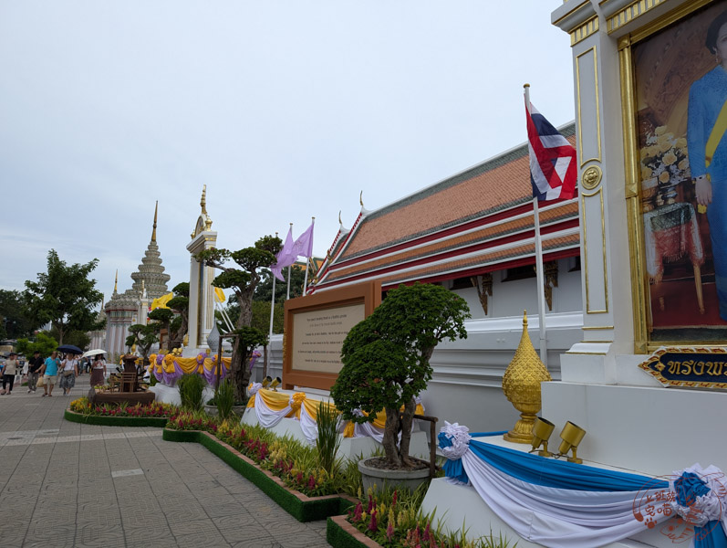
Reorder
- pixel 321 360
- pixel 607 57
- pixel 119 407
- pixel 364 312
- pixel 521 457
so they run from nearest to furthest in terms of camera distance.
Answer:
pixel 521 457, pixel 607 57, pixel 364 312, pixel 321 360, pixel 119 407

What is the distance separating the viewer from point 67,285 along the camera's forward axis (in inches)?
1053

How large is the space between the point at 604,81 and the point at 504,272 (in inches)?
361

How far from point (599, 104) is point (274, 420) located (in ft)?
20.4

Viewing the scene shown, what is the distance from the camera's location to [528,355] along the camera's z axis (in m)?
4.41

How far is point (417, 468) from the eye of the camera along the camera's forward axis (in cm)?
472

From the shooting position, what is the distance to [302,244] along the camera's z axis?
1363cm

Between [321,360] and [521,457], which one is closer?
[521,457]

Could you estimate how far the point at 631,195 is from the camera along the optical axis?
3961 millimetres

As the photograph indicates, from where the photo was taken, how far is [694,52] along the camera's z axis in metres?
3.63

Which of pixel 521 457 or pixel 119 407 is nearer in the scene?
pixel 521 457

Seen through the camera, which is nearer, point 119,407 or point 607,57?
point 607,57

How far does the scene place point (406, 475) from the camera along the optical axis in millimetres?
4562

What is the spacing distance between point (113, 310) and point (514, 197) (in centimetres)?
4117

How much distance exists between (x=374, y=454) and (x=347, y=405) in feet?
5.30

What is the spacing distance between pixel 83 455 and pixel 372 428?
16.2 feet

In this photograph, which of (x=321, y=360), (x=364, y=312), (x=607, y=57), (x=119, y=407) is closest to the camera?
(x=607, y=57)

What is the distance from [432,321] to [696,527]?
99.0 inches

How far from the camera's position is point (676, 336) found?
143 inches

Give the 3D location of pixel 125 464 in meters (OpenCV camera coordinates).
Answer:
(-3.40, 2.71, 7.47)

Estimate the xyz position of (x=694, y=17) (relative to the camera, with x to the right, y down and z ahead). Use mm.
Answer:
(2317, -1790, 3666)

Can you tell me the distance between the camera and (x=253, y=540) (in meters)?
4.55

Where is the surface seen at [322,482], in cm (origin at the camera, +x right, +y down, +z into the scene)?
(-42, 215, 540)
